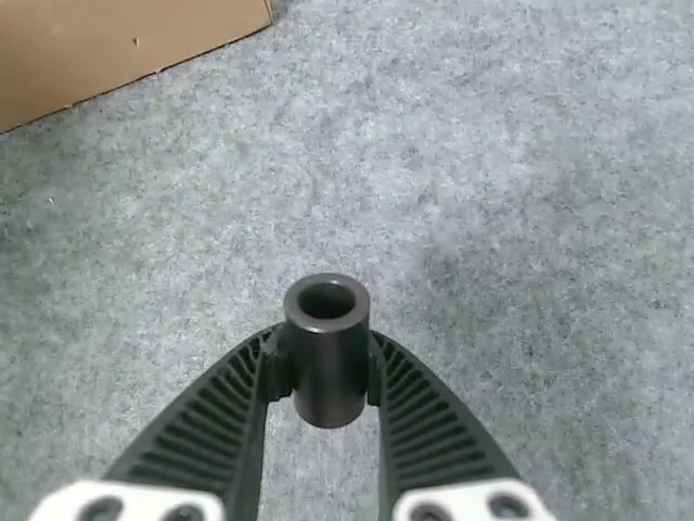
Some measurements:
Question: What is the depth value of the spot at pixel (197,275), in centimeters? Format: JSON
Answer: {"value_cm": 22.8}

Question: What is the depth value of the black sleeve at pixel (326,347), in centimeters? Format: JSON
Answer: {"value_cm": 11.1}

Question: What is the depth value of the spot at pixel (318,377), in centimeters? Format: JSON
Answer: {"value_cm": 11.7}

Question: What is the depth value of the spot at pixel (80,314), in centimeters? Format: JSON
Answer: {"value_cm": 22.7}

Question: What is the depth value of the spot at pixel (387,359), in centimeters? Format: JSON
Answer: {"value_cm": 12.1}

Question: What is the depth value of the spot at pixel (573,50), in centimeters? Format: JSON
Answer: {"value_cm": 24.9}

